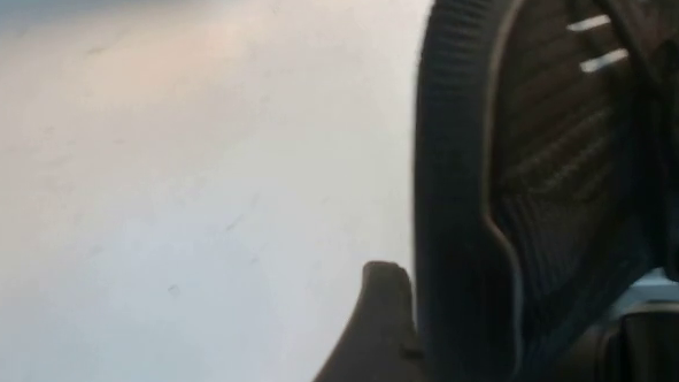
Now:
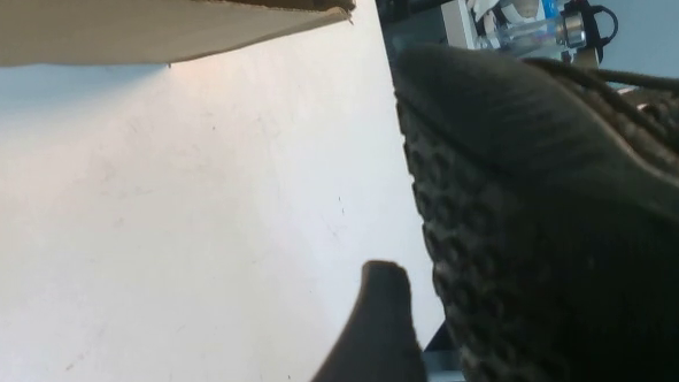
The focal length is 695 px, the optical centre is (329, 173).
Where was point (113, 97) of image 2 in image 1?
out of view
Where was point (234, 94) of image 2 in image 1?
out of view
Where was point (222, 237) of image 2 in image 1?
[362, 113]
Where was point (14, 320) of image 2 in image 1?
[185, 177]
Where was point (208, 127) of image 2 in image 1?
[344, 5]
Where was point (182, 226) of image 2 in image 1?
[324, 101]
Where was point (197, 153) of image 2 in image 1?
[335, 31]
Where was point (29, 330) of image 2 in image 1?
[198, 187]
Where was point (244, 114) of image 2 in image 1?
out of view
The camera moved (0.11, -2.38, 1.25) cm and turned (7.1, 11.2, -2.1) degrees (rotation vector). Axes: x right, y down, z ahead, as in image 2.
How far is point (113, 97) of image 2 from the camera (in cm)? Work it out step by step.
In image 1: out of view, so can't triangulate
Estimated depth ~ 37.3 cm
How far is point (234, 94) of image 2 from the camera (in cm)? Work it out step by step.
In image 1: out of view, so can't triangulate
Estimated depth ~ 47.9 cm
